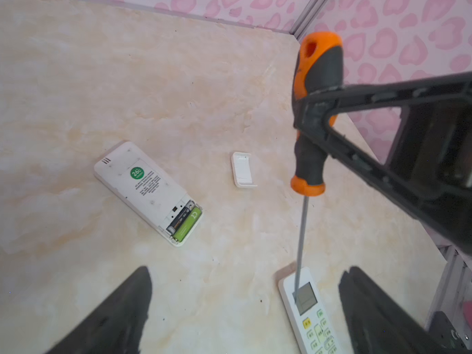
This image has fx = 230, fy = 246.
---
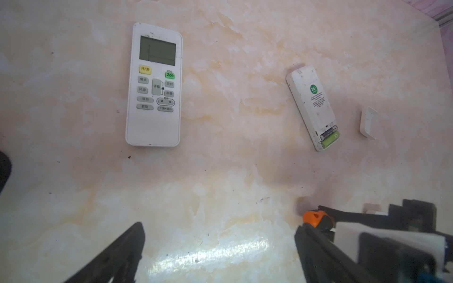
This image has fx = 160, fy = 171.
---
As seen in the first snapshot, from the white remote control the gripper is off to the right.
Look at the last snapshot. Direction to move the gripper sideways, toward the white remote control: right.
